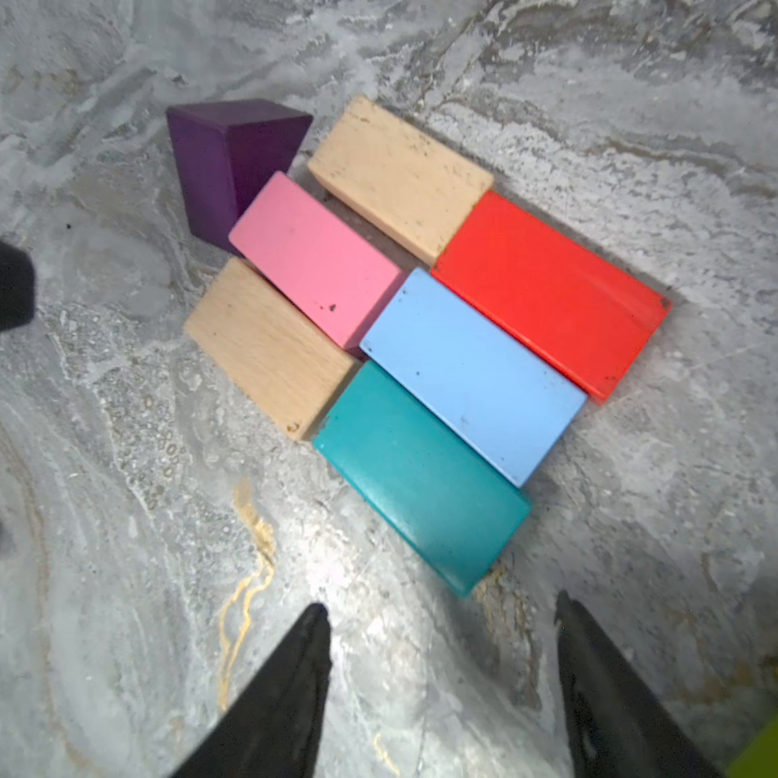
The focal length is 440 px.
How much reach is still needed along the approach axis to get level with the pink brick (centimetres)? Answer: 7.2 cm.
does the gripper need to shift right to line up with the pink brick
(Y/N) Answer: N.
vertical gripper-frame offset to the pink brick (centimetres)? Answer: 5.6 cm up.
